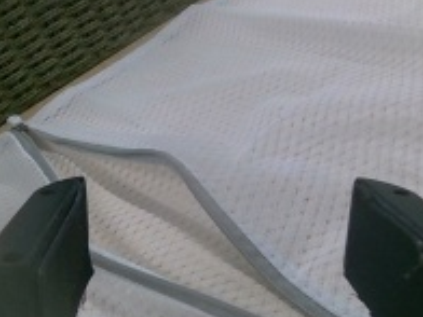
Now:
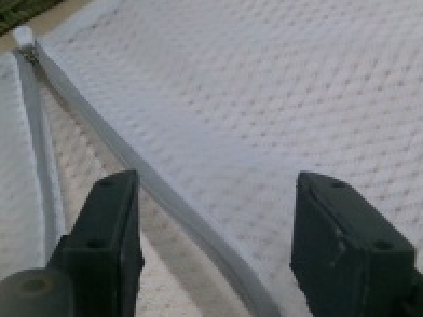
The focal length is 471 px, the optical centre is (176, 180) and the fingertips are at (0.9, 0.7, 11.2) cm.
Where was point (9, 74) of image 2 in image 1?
[10, 141]
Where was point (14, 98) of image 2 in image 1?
[18, 153]
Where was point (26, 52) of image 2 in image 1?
[19, 126]
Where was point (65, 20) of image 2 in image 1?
[39, 110]
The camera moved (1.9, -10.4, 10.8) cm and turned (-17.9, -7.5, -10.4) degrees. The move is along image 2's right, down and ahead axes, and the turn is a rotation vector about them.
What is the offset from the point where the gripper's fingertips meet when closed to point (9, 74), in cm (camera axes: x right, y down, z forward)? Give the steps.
Match in image 1: (10, 141)
Lens distortion: small
Without the rotation = (10, 141) rotated by (17.9, 7.5, 10.4) degrees = (89, -38)
Parallax in y = -38 - 74 = -112 px
Pixels from centre = -38 - 180 = -218 px
Depth = (focal length * move down - pixels from centre * move ahead) / parallax = (471 * (-10.4) - (-218) * 10.8) / (-112) = (-4898.4 - (-2354.4)) / (-112) = -2544 / (-112) = 22.7 cm
Right of the camera = (x - centre x) * depth / focal length = (9 - 176) * 22.7 / 471 = -8.0 cm
Down from the camera = (y - centre y) * depth / focal length = (74 - 180) * 22.7 / 471 = -5.1 cm
Offset = (right, down, depth) - fingertips = (-8.0, -5.1, 22.7) - (0.9, 0.7, 11.2) = (-8.9, -5.8, 11.5) cm
Between the fingers? no
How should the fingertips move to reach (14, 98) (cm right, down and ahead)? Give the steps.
Match in image 1: (18, 153)
Lens distortion: small
Without the rotation = (18, 153) rotated by (17.9, 7.5, 10.4) degrees = (96, -23)
Parallax in y = -23 - 98 = -121 px
Pixels from centre = -23 - 180 = -203 px
Depth = (focal length * move down - pixels from centre * move ahead) / parallax = (471 * (-10.4) - (-203) * 10.8) / (-121) = (-4898.4 - (-2192.4)) / (-121) = -2706 / (-121) = 22.4 cm
Right of the camera = (x - centre x) * depth / focal length = (14 - 176) * 22.4 / 471 = -7.7 cm
Down from the camera = (y - centre y) * depth / focal length = (98 - 180) * 22.4 / 471 = -3.9 cm
Offset = (right, down, depth) - fingertips = (-7.7, -3.9, 22.4) - (0.9, 0.7, 11.2) = (-8.6, -4.6, 11.2) cm
Between the fingers? no
